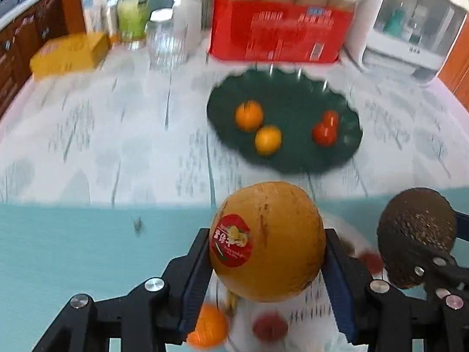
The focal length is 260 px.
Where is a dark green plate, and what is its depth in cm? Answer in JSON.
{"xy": [285, 123], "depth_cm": 39.9}
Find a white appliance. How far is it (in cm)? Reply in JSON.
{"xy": [410, 12], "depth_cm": 44.1}
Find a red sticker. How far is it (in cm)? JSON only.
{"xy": [232, 241], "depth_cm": 9.4}
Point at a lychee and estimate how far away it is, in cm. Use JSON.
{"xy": [269, 326], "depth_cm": 20.7}
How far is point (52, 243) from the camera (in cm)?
23.2
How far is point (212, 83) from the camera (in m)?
0.45
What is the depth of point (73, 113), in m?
0.36
